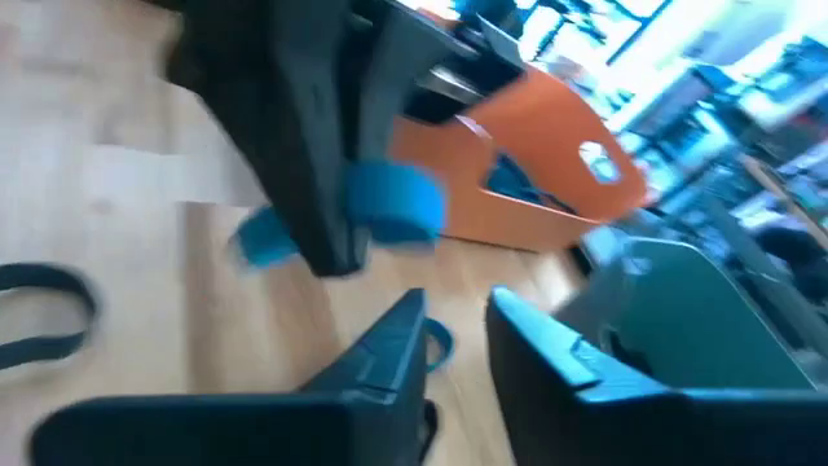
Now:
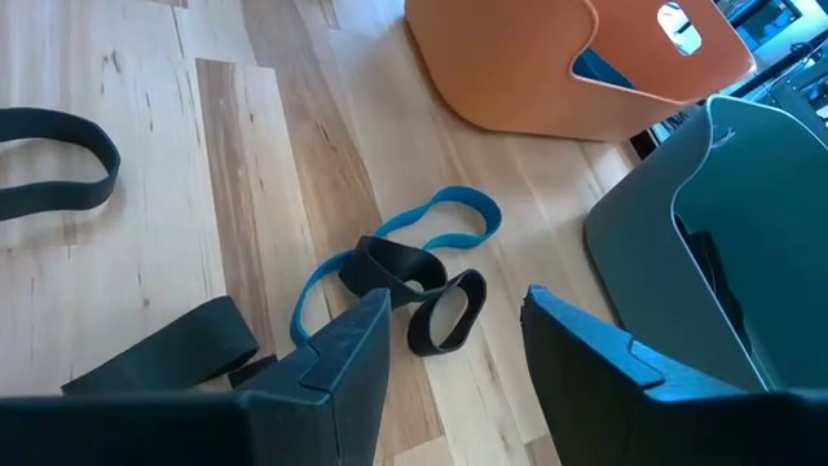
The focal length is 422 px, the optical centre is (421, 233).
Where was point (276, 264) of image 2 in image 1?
hidden
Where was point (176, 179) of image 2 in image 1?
[150, 320]
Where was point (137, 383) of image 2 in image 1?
out of view
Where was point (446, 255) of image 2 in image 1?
hidden
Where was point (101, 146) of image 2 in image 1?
[82, 293]
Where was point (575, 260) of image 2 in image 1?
hidden
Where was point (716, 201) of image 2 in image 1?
[646, 318]
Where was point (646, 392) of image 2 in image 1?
on the gripper
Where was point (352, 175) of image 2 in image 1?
[318, 307]
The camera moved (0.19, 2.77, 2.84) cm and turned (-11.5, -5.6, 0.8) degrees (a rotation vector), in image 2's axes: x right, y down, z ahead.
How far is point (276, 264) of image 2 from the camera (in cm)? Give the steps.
Match in image 1: hidden, so can't triangulate
Estimated depth ≈ 20.3 cm
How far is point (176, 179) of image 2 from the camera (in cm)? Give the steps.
Match in image 1: (150, 320)
Lens distortion: small
Without the rotation = (150, 320) rotated by (11.5, 5.6, -0.8) degrees = (210, 235)
Shift in y = 235 - 179 = 56 px
Pixels from centre = 235 - 233 = 2 px
Depth = (focal length × move down - pixels from centre × move ahead) / shift = (422 × 2.77 - 2 × 2.84) / 56 = (1168.94 - 5.68) / 56 = 1163.26 / 56 = 20.8 cm
